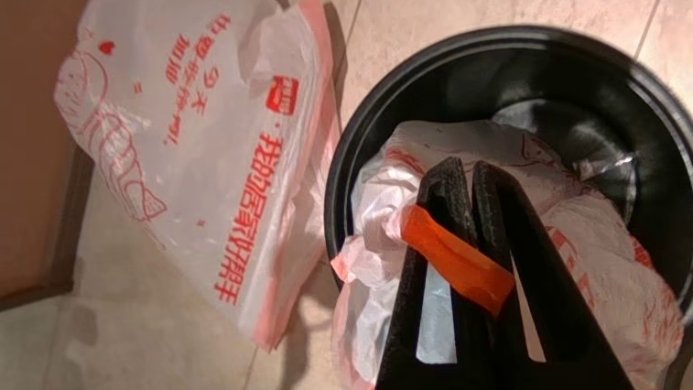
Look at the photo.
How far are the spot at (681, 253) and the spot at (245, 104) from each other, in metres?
0.406
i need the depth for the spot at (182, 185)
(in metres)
0.638
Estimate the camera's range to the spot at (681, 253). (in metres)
0.361
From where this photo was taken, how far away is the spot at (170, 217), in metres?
0.659
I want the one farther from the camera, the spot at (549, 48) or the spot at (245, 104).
spot at (245, 104)
